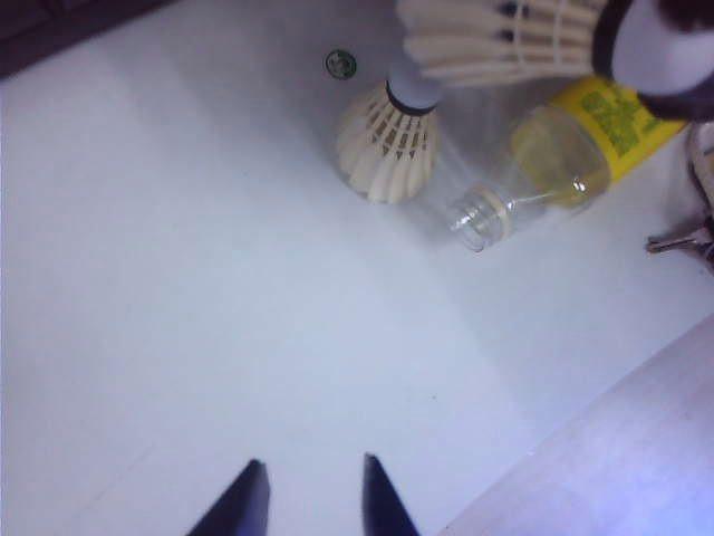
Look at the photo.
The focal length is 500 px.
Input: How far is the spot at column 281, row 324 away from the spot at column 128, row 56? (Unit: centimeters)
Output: 16.9
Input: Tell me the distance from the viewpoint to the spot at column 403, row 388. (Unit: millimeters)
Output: 266
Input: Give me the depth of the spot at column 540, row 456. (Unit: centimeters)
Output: 32.8
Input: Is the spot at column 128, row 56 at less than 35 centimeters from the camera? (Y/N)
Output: Y
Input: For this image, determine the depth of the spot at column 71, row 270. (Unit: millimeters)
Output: 251
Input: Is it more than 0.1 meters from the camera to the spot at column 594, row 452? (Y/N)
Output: Y
